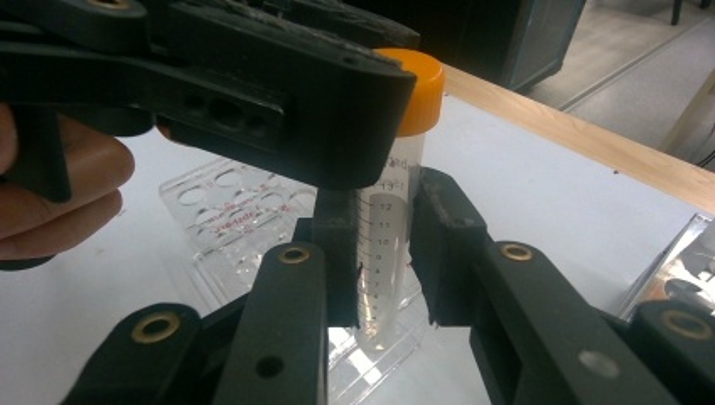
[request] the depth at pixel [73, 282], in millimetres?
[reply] Depth: 258 millimetres.
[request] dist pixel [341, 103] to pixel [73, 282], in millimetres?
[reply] Approximately 289 millimetres.
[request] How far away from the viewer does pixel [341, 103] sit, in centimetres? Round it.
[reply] Its depth is about 6 centimetres.
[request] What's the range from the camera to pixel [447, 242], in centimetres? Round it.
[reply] Somewhere near 8 centimetres.
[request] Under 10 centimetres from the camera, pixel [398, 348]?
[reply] no
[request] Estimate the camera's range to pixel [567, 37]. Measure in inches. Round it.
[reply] It's about 68 inches away.
